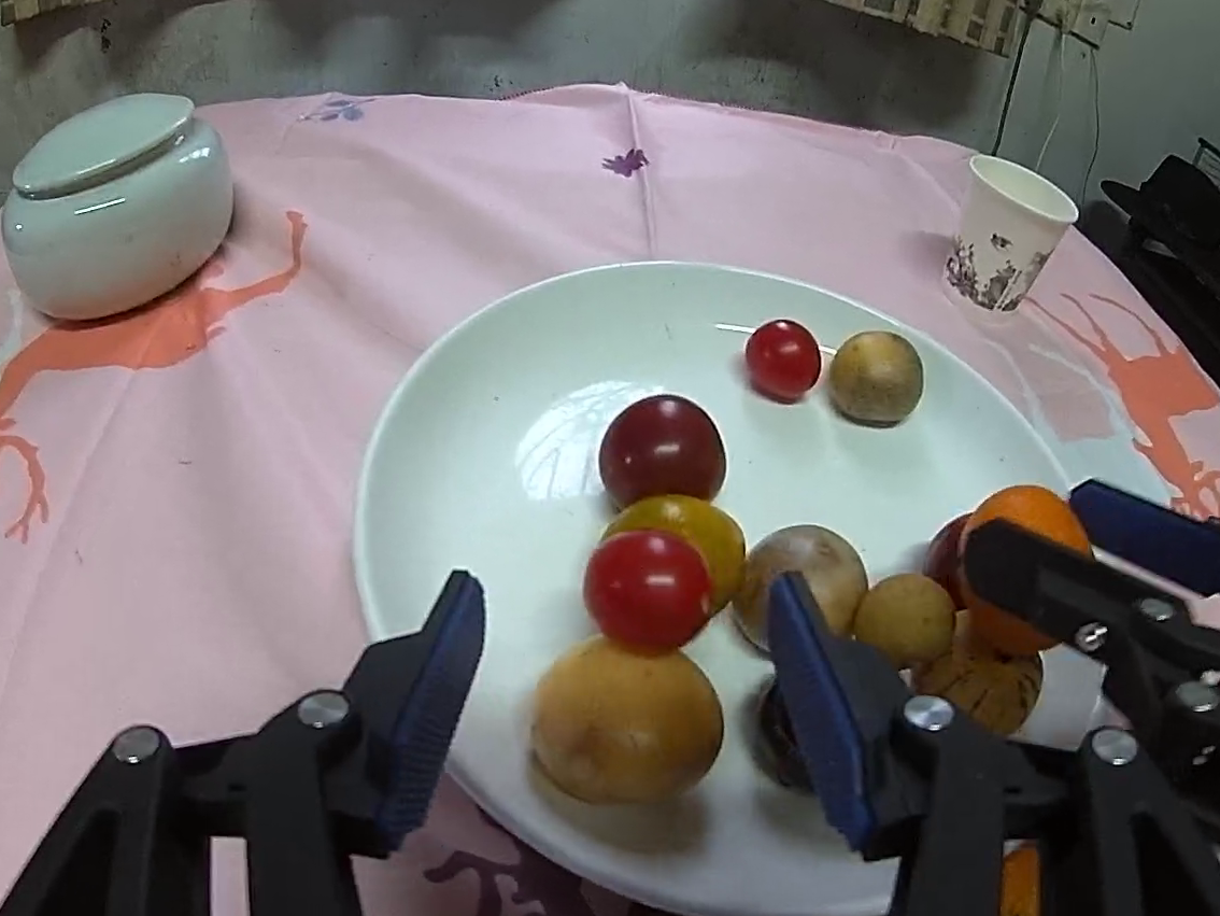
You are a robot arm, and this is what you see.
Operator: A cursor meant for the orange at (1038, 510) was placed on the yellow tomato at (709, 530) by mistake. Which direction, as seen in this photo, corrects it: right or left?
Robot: Right.
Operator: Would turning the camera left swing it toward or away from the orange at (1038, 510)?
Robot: Away from.
